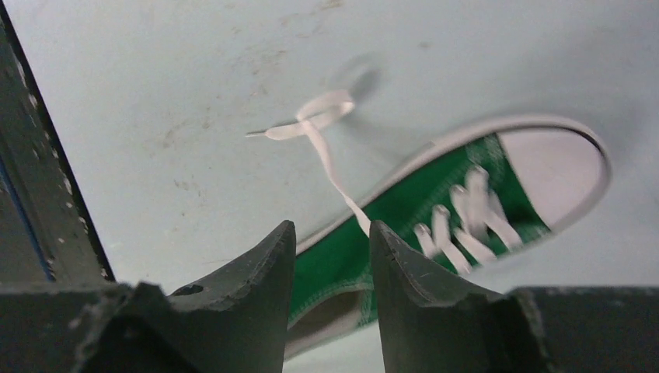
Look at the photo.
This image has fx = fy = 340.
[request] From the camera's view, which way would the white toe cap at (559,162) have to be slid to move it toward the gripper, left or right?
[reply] Left
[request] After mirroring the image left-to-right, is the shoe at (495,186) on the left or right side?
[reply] Left
